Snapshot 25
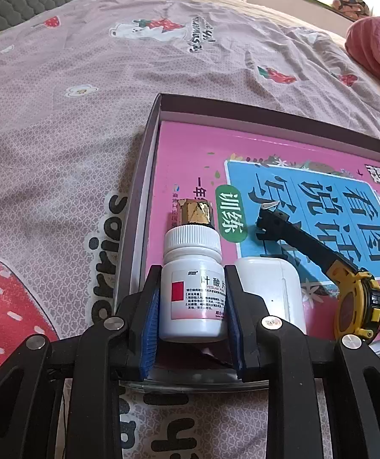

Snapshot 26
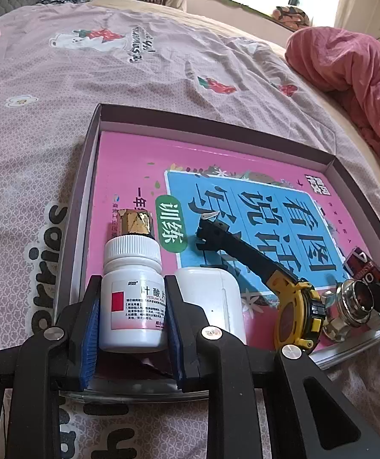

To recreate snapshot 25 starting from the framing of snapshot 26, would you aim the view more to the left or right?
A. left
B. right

A. left

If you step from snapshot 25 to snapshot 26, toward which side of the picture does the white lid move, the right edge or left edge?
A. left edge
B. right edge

A. left edge

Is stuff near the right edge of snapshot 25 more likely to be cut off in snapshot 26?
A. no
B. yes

A. no

